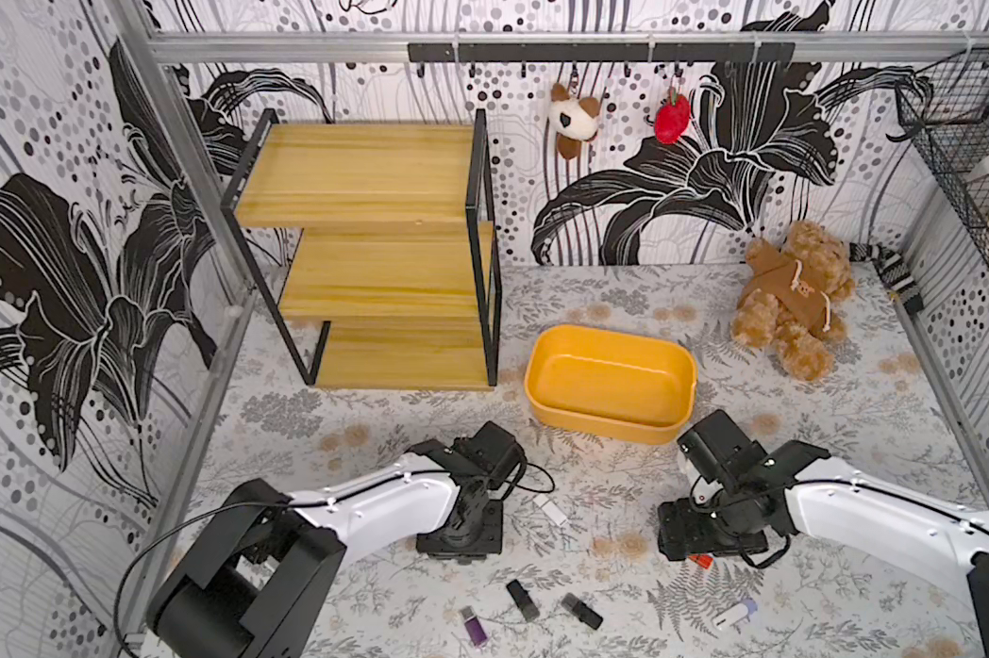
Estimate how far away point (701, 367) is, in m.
1.09
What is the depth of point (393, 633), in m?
0.85
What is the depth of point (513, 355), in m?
1.11
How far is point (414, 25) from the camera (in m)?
0.93
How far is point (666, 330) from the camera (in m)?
1.16
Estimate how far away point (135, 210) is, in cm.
94.6
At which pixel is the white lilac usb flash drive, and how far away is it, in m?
(746, 608), 0.852 m
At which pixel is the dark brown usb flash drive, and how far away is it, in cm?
(593, 619), 85.0 cm
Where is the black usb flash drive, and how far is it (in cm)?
(527, 605), 85.9 cm
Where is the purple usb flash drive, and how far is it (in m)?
(476, 629), 0.845 m
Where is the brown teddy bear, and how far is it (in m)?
(797, 288), 1.077 m
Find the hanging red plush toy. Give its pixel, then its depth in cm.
(672, 116), 95.8 cm
